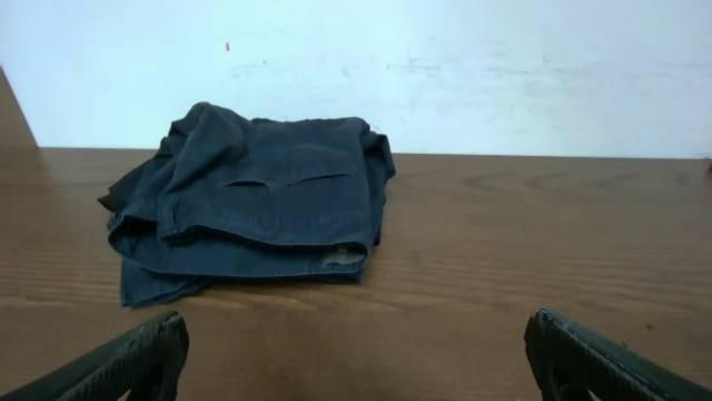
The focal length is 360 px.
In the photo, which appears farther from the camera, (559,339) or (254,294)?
(254,294)

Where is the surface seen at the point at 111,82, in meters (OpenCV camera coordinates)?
(-0.388, -0.185, 0.560)

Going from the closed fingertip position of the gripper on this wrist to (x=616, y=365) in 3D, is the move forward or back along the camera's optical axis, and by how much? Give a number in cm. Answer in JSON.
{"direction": "back", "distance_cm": 3.1}

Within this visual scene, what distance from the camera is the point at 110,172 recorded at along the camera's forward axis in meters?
0.540

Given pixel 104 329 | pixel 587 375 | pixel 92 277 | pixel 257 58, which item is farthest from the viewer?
pixel 257 58

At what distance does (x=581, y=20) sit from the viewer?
0.520 m

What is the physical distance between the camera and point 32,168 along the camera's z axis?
545 mm

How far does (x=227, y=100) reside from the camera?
575 mm

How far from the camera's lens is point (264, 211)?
316 millimetres

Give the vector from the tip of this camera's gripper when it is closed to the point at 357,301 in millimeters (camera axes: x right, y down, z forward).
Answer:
(-1, 58, 236)

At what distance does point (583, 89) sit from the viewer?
1.873ft

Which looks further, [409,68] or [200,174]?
[409,68]

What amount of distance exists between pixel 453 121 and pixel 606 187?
0.815ft

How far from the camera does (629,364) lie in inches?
2.50

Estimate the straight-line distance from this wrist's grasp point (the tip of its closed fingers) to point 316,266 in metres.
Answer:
0.218

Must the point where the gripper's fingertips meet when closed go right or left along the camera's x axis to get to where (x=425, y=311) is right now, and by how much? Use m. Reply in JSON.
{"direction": "right", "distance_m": 0.060}

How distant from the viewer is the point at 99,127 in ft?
1.962

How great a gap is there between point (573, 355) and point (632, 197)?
551 millimetres

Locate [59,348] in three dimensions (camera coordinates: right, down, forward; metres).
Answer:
(-0.235, 0.115, 0.280)

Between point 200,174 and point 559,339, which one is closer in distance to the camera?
point 559,339

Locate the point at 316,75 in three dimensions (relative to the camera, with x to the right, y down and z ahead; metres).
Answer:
(-0.066, -0.194, 0.557)

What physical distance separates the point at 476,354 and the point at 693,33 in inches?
23.53

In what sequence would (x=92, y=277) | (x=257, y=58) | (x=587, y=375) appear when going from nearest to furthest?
(x=587, y=375)
(x=92, y=277)
(x=257, y=58)

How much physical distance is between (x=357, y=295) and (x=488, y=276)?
5.33 inches

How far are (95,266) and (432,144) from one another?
0.495 metres

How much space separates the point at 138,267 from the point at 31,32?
0.468m

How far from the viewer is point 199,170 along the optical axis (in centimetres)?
34.2
